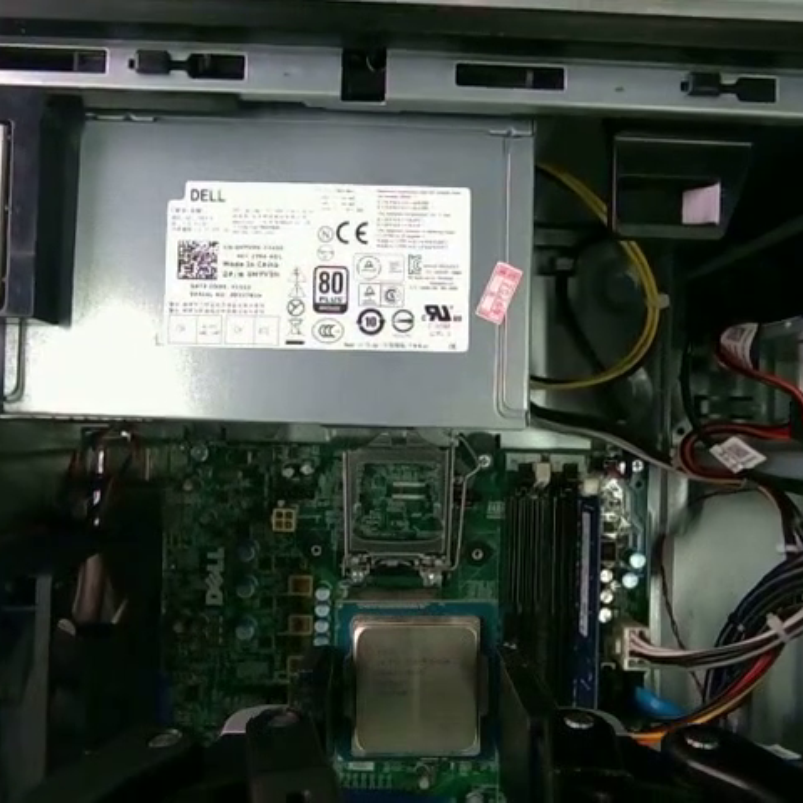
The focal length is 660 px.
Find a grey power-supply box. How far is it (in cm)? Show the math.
Pixel: (281, 268)
Edges: (266, 420), (277, 114)
Size in the image = √((277 − 266)² + (420 − 114)²) = 306 px
Physical size ≈ 7.9 cm
Depth = focal length × physical size ÷ size in the image = 660 × 7.9 ÷ 306 = 17.0 cm
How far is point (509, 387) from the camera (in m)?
0.17
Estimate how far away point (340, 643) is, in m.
0.15
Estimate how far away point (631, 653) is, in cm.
28.6
